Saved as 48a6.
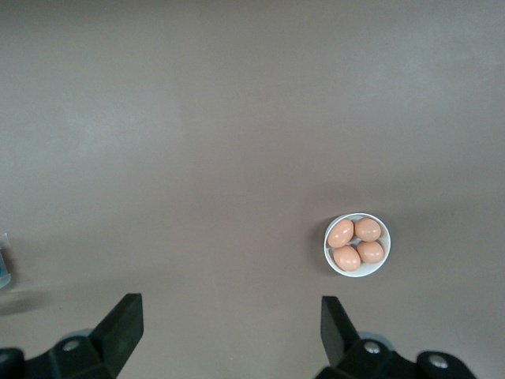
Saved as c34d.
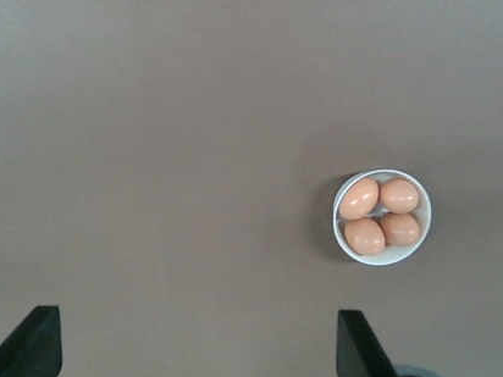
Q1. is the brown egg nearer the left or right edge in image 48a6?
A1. right

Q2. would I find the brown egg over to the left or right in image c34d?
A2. right

